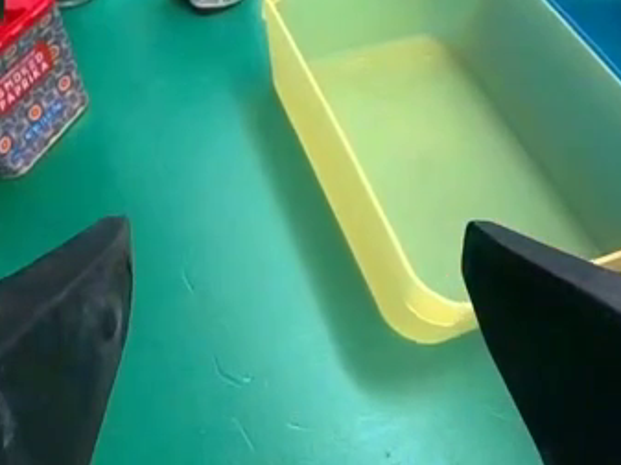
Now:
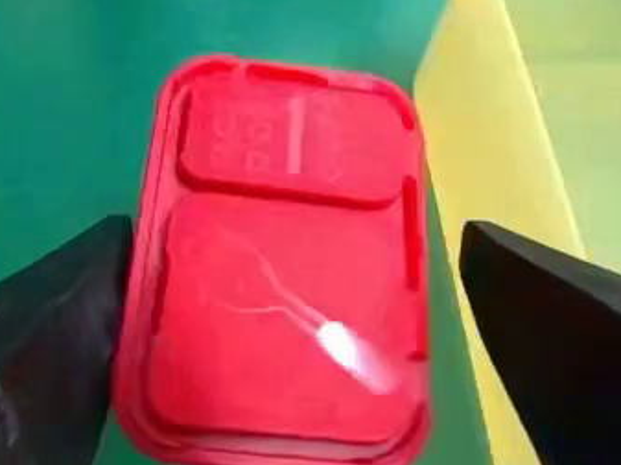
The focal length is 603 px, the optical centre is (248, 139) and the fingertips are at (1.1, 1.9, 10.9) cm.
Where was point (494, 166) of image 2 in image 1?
[317, 126]
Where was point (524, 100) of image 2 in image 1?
[311, 84]
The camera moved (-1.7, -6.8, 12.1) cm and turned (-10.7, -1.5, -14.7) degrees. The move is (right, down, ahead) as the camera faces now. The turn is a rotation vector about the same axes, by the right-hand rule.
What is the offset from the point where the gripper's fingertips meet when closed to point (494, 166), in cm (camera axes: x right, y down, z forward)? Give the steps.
Match in image 1: (317, 126)
Lens distortion: small
Corrected for the turn = (317, 126) rotated by (10.7, 1.5, 14.7) degrees = (350, 33)
Parallax in x = 350 - 494 = -144 px
Pixels from centre = 350 - 248 = 102 px
Depth = (focal length * move right - pixels from centre * move ahead) / parallax = (603 * (-1.7) - 102 * 12.1) / (-144) = (-1025.1 - 1234.2) / (-144) = -2259.3 / (-144) = 15.7 cm
Right of the camera = (x - centre x) * depth / focal length = (494 - 248) * 15.7 / 603 = 6.4 cm
Down from the camera = (y - centre y) * depth / focal length = (166 - 139) * 15.7 / 603 = 0.7 cm
From the fingertips = (right, down, depth) - fingertips = (6.4, 0.7, 15.7) - (1.1, 1.9, 10.9) = (5.3, -1.2, 4.8) cm
Between the fingers? no
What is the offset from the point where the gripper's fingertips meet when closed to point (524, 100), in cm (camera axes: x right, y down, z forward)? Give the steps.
Match in image 1: (311, 84)
Lens distortion: small
Corrected for the turn = (311, 84) rotated by (10.7, 1.5, 14.7) degrees = (356, -11)
Parallax in x = 356 - 524 = -168 px
Pixels from centre = 356 - 248 = 108 px
Depth = (focal length * move right - pixels from centre * move ahead) / parallax = (603 * (-1.7) - 108 * 12.1) / (-168) = (-1025.1 - 1306.8) / (-168) = -2331.9 / (-168) = 13.9 cm
Right of the camera = (x - centre x) * depth / focal length = (524 - 248) * 13.9 / 603 = 6.4 cm
Down from the camera = (y - centre y) * depth / focal length = (100 - 139) * 13.9 / 603 = -0.9 cm
From the fingertips = (right, down, depth) - fingertips = (6.4, -0.9, 13.9) - (1.1, 1.9, 10.9) = (5.3, -2.8, 3.0) cm
Between the fingers? no
